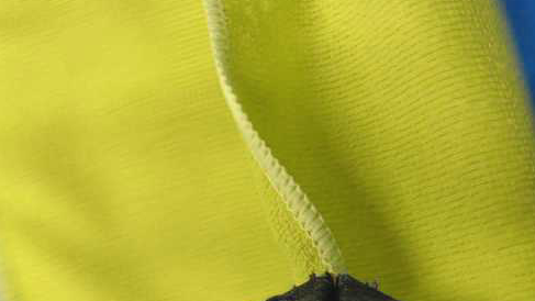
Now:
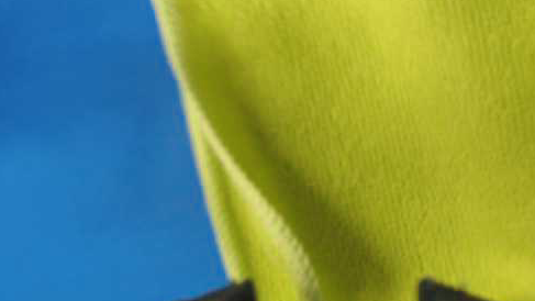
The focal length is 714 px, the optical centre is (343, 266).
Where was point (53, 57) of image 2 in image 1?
out of view
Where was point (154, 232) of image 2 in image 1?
out of view
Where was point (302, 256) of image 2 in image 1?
moved
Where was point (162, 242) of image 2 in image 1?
out of view
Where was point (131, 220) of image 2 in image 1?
out of view
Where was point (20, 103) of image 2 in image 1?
out of view
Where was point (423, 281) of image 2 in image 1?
on the gripper
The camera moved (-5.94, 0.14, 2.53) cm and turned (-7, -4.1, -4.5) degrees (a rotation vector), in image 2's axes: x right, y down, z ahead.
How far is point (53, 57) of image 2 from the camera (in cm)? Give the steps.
Same point in image 1: out of view, so can't triangulate
Depth ≈ 22.7 cm
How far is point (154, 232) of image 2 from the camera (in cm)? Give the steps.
Same point in image 1: out of view, so can't triangulate
Depth ≈ 22.2 cm
